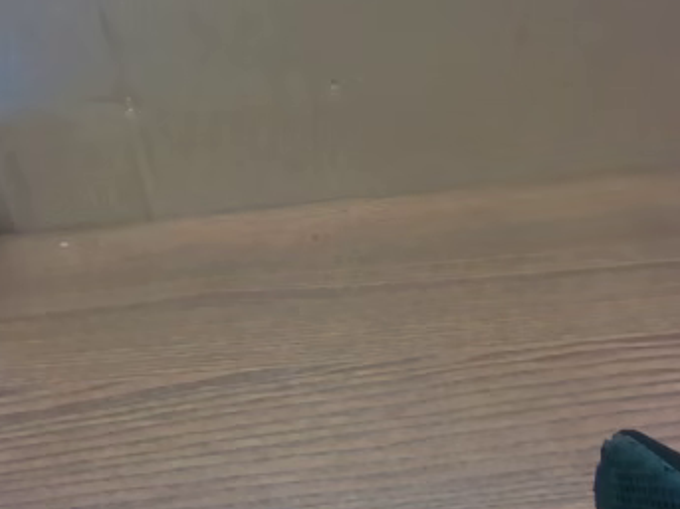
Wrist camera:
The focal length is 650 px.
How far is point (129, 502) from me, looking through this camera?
0.326 m

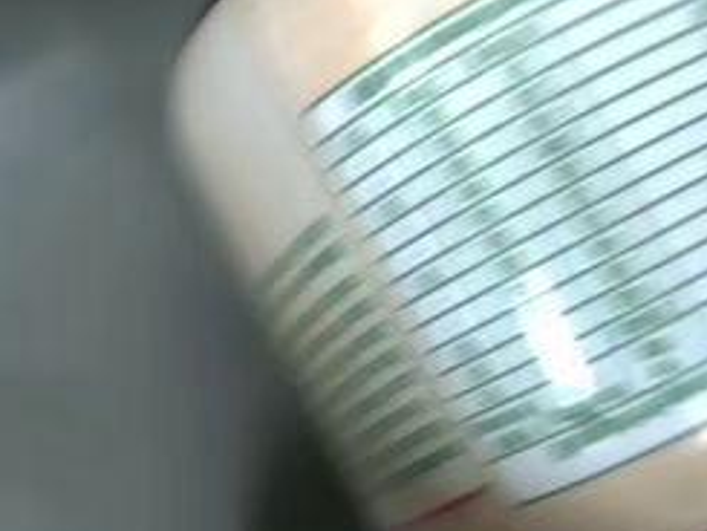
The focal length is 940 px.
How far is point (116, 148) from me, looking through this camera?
0.137 m

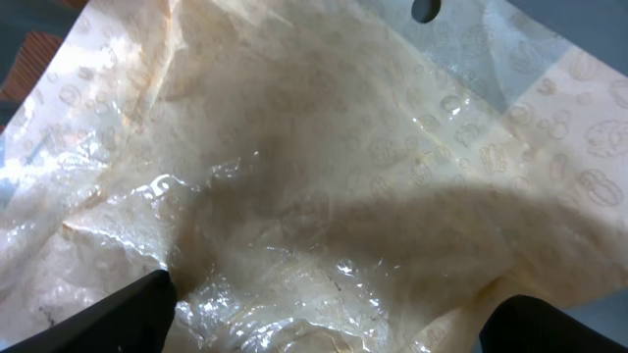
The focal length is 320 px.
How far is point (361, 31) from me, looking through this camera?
0.097 m

